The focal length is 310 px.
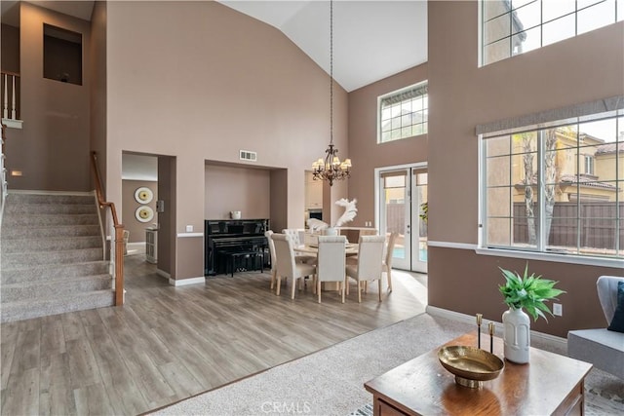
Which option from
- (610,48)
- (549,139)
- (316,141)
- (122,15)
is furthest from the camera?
(316,141)

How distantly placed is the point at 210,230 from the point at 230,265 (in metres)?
0.86

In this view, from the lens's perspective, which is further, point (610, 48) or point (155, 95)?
point (155, 95)

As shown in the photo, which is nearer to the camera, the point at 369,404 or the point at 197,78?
the point at 369,404

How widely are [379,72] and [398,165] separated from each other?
7.32ft

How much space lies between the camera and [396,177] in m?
7.20

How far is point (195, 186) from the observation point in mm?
5793

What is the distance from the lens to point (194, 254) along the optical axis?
5773 millimetres

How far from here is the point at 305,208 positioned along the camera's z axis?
27.2ft

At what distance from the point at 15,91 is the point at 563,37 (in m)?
8.96

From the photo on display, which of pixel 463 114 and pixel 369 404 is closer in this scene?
pixel 369 404

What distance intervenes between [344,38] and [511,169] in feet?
15.7

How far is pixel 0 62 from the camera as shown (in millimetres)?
6367

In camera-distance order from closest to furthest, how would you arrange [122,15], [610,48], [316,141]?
[610,48], [122,15], [316,141]

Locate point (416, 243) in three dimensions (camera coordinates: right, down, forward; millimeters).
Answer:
(2297, 769, 6773)

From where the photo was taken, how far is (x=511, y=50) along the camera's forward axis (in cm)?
344

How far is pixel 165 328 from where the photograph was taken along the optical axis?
351 centimetres

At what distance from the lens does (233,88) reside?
623cm

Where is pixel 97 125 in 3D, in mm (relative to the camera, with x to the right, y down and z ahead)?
(-4100, -1581, 5895)

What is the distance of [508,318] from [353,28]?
6271 mm

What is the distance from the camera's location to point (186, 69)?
5.67 metres

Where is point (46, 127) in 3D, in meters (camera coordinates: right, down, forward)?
(-5.47, -1.67, 6.36)

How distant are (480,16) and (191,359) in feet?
15.6
